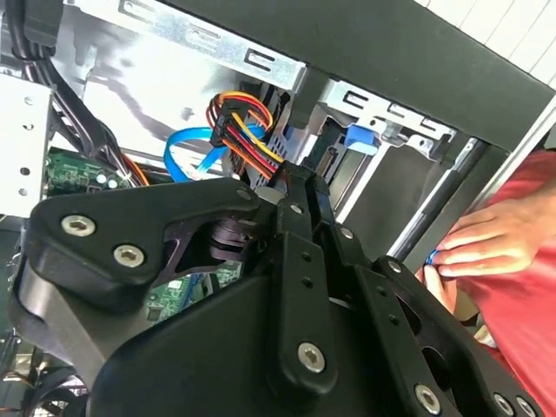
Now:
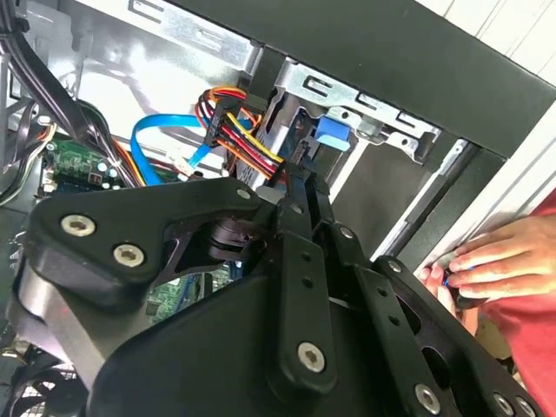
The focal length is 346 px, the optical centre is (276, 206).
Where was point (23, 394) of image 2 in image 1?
[34, 416]
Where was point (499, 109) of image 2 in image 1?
[507, 110]
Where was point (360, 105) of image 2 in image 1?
[390, 114]
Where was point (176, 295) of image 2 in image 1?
[179, 298]
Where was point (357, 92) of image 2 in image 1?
[389, 103]
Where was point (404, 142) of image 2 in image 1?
[421, 142]
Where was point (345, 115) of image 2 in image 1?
[372, 122]
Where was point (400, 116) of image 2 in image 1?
[423, 122]
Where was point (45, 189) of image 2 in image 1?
hidden
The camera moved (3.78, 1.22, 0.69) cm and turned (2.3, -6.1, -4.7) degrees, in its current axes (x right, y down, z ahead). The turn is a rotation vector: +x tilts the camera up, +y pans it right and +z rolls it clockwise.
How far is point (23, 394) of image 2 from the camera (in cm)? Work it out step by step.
Match in image 1: (34, 416)
Lens distortion: small
Corrected for the turn = (34, 416) rotated by (-2.3, 6.1, 4.7) degrees = (65, 402)
Disparity in x = 65 - 23 = 42 px
Pixels from centre = 65 - 276 = -211 px
Depth = (focal length * move right - pixels from centre * move ahead) / disparity = (346 * 3.78 - (-211) * 0.69) / 42 = (1307.88 - (-145.59)) / 42 = 1453.47 / 42 = 34.6 cm
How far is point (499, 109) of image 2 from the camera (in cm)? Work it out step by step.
Match in image 1: (507, 110)
Lens distortion: small
Corrected for the turn = (507, 110) rotated by (-2.3, 6.1, 4.7) degrees = (569, 140)
Disparity in x = 569 - 499 = 70 px
Pixels from centre = 569 - 276 = 293 px
Depth = (focal length * move right - pixels from centre * move ahead) / disparity = (346 * 3.78 - 293 * 0.69) / 70 = (1307.88 - 202.17) / 70 = 1105.71 / 70 = 15.8 cm
